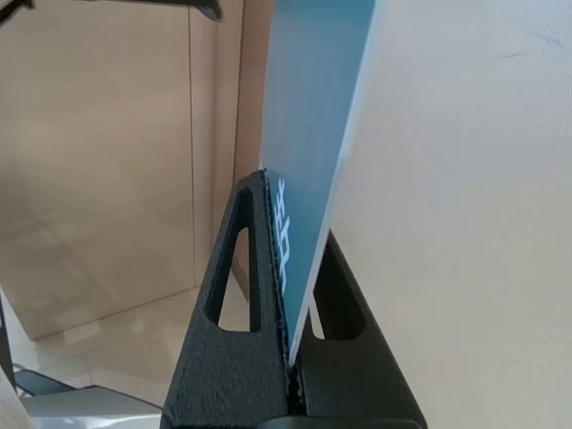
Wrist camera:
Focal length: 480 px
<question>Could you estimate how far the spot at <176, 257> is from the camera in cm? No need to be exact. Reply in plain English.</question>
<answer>Maybe 101 cm.</answer>
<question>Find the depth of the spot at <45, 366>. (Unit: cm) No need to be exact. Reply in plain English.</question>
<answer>Estimated at 93 cm.</answer>
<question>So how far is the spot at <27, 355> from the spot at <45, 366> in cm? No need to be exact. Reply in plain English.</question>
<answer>Around 5 cm.</answer>
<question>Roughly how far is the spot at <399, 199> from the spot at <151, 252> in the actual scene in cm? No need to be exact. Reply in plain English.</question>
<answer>Roughly 61 cm in a straight line.</answer>
